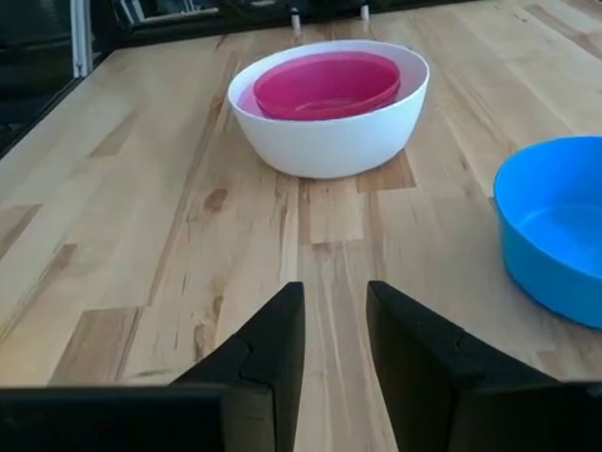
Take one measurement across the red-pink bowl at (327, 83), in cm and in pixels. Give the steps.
Actual size ~ 12.5 cm
Edges: (253, 97), (400, 75)
Size in the image = sqrt((400 - 253)**2 + (97 - 75)**2) = 149 px
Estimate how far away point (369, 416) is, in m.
0.186
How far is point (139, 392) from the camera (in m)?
0.035
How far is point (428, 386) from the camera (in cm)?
6.7
